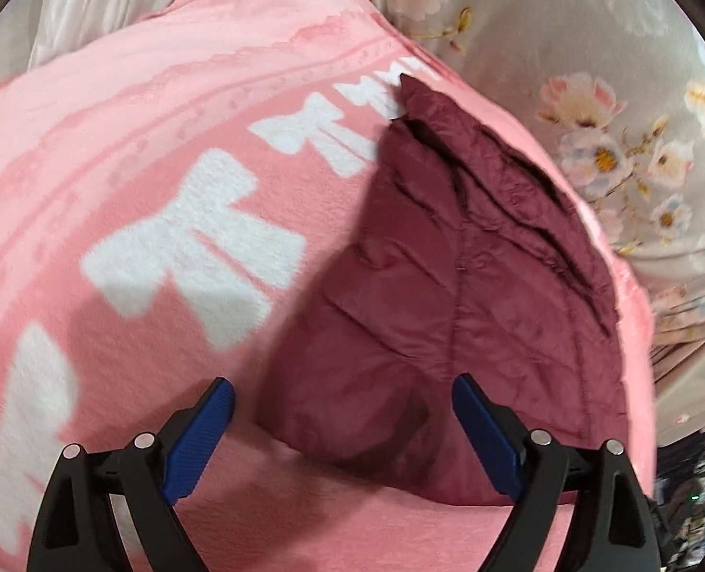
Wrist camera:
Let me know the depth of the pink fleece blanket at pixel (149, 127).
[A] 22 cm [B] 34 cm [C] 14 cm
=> [C]
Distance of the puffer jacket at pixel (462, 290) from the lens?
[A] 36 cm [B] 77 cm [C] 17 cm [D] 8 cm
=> [C]
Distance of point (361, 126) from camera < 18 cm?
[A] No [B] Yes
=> [A]
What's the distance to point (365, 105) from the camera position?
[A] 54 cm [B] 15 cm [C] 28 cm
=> [C]
